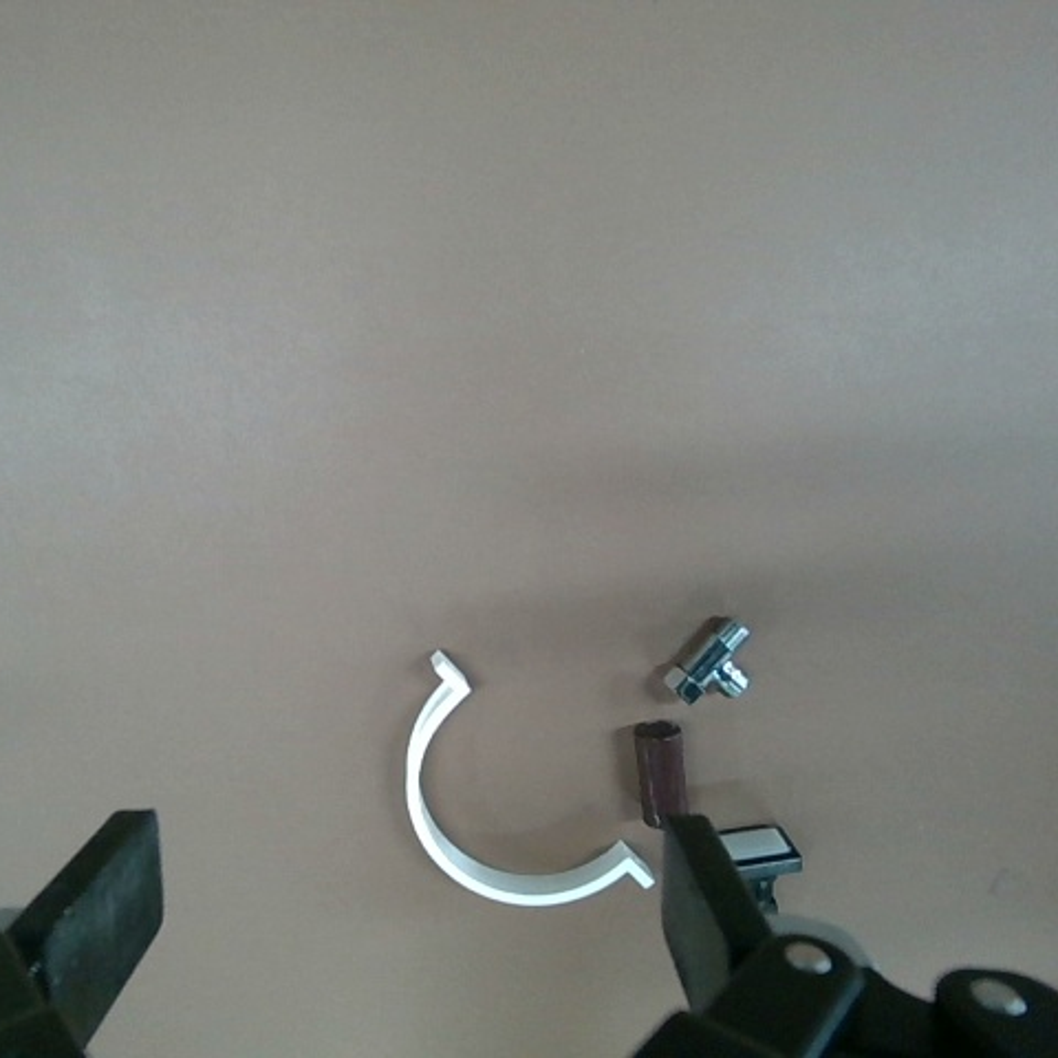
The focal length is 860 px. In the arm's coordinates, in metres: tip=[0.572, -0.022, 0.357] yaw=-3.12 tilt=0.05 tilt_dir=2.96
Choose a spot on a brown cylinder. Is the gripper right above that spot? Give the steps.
Brown cylinder: pixel (657, 739)
Spot straight below the gripper: (421, 582)
Gap right in the image ≈ 0.142 m
Gap up in the image ≈ -0.097 m
Image right, in the arm's axes = (cos(yaw), sin(yaw)) = (cos(-3.12), sin(-3.12)) = (-1.000, -0.022)
Image up, in the arm's axes = (-sin(yaw), cos(yaw)) = (0.022, -1.000)
Move = gap right · image right + gap up · image up = 0.142 · (-1.000, -0.022) + (-0.097) · (0.022, -1.000) = (-0.144, 0.094) m
Goal = tip + move = (0.572, -0.022) + (-0.144, 0.094) = (0.428, 0.072) m
Distance to move = √((-0.144)² + 0.094²) = 0.172 m
Lined up (within 0.02 m)? 0.172 ≥ 0.02, so no
